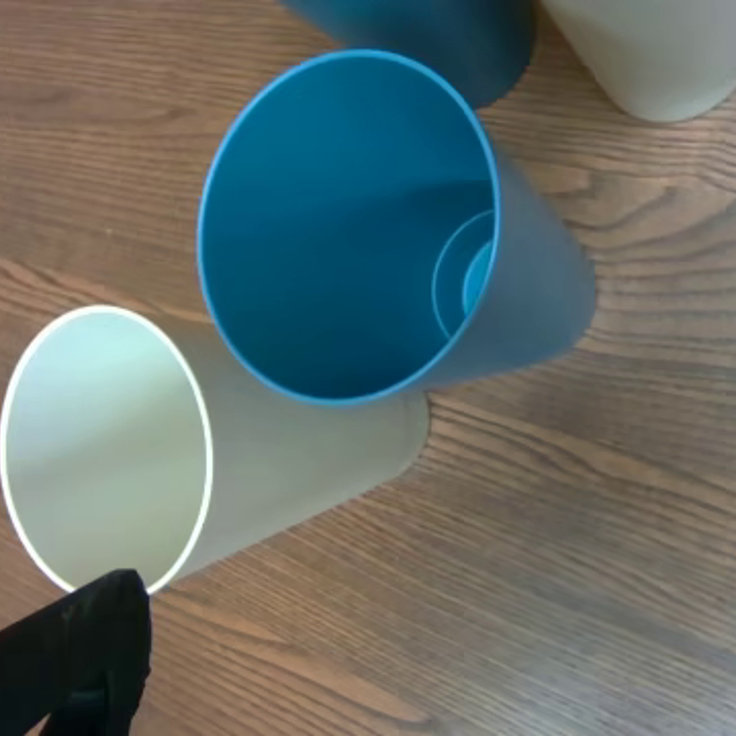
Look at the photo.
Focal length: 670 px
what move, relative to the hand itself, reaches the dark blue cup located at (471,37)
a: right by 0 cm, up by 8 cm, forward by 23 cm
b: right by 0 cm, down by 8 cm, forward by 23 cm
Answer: a
